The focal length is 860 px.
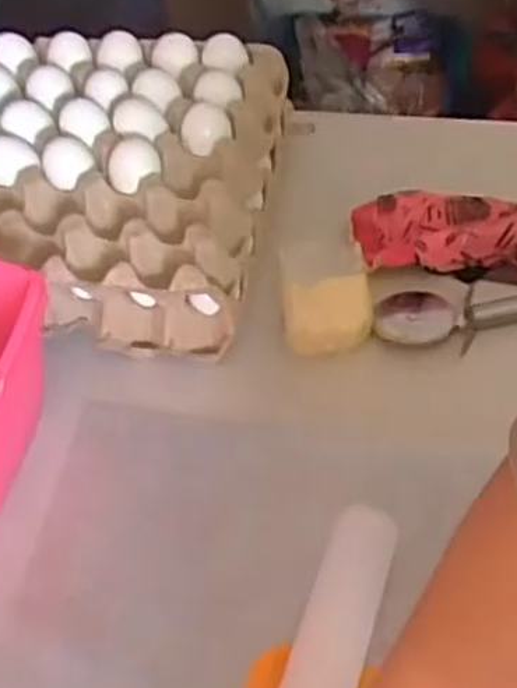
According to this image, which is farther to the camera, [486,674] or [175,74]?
[175,74]

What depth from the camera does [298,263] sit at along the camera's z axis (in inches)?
27.19

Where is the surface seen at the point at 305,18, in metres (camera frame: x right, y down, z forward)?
(0.092, -0.639, 1.751)

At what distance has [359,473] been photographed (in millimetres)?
553

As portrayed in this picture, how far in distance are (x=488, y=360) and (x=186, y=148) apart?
280mm

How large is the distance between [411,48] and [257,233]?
4.466 feet

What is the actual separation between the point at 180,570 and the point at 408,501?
150mm

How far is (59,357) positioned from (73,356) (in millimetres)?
11

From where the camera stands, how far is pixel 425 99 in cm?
160.3

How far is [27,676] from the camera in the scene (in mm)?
482

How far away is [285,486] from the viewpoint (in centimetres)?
55.1

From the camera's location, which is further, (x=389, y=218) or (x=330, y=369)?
(x=389, y=218)

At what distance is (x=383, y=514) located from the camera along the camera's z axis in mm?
513

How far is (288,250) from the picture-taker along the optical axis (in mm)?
688

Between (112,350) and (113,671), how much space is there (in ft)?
0.80

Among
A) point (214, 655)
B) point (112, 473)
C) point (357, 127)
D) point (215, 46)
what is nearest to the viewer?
point (214, 655)

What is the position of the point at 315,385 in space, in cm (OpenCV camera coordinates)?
(4.0, 3.0, 60.7)

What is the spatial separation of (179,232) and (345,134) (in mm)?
264

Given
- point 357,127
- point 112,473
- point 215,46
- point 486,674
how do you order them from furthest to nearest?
point 357,127, point 215,46, point 112,473, point 486,674

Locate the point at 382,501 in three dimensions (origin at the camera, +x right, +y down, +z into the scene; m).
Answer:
(0.079, 0.101, 0.542)

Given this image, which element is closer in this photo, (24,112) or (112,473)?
(112,473)

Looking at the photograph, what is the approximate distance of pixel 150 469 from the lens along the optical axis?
0.56m

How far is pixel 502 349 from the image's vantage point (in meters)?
0.63
